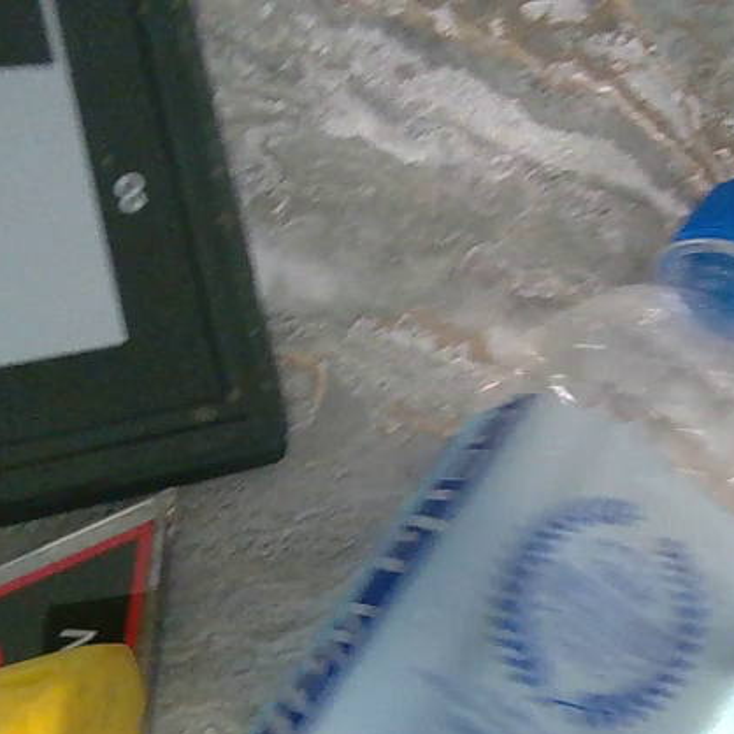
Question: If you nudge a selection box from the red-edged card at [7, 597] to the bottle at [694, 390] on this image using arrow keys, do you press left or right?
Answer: Right.

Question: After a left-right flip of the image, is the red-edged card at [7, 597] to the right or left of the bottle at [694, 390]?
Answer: Right.

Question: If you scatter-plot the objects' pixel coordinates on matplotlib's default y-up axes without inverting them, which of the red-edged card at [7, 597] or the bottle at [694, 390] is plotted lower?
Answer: The bottle.

